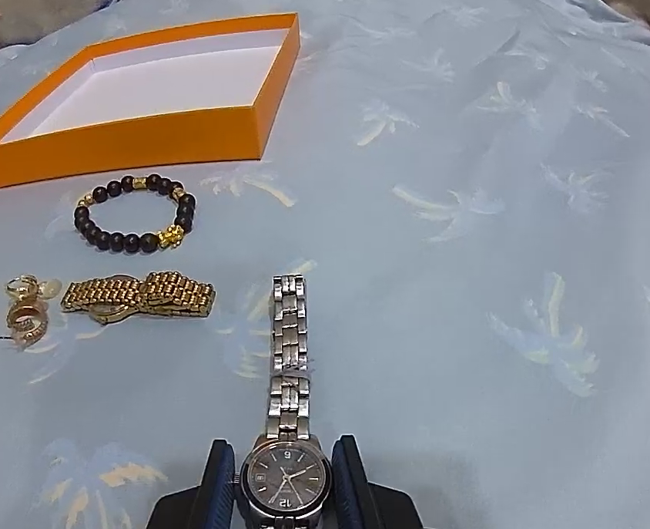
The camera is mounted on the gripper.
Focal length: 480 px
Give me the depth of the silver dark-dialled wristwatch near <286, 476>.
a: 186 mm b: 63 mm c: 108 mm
c: 108 mm
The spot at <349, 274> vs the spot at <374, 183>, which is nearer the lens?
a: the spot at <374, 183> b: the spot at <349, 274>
b: the spot at <349, 274>
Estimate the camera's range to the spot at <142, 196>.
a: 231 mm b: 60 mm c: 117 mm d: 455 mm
a: 231 mm
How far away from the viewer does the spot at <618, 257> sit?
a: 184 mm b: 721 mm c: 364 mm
a: 184 mm
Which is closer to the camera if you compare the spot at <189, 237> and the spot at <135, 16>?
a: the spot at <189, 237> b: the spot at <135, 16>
a: the spot at <189, 237>
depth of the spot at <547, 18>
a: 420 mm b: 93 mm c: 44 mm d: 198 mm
a: 420 mm
